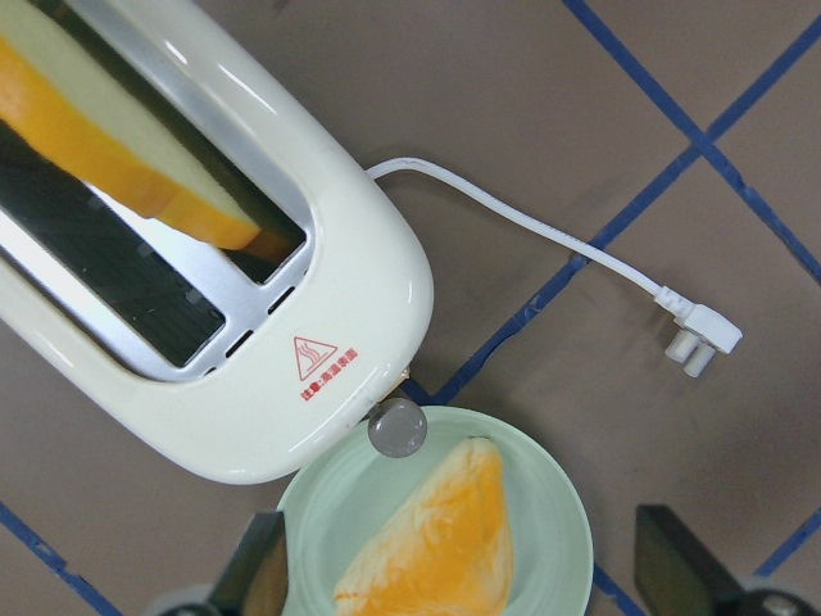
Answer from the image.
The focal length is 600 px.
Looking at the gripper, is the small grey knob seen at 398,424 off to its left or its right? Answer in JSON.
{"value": "left"}
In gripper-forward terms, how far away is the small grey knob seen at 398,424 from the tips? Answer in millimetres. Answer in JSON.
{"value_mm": 79}
